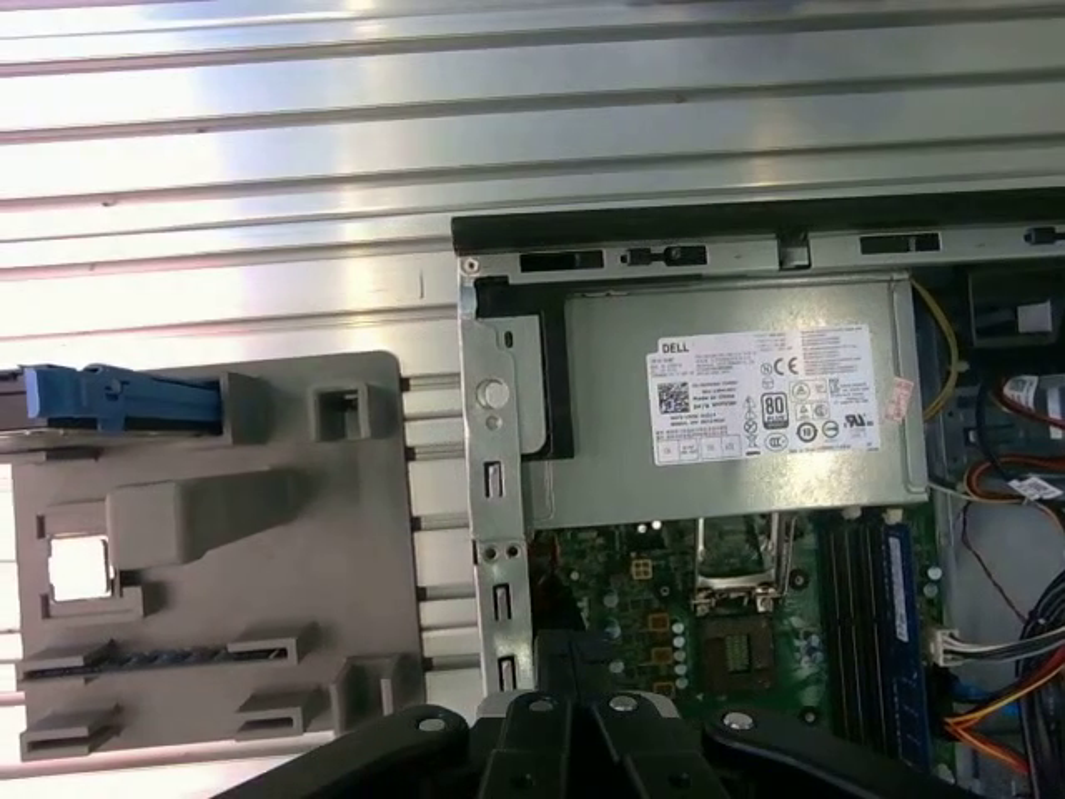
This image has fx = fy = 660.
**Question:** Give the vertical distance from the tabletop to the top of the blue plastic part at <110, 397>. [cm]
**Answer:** 16.5

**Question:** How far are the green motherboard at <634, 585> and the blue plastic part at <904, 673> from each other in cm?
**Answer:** 14.7

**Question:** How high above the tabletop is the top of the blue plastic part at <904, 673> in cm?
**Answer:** 3.6

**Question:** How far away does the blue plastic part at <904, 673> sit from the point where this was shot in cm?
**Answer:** 34.2

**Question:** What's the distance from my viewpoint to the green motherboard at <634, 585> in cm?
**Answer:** 35.8

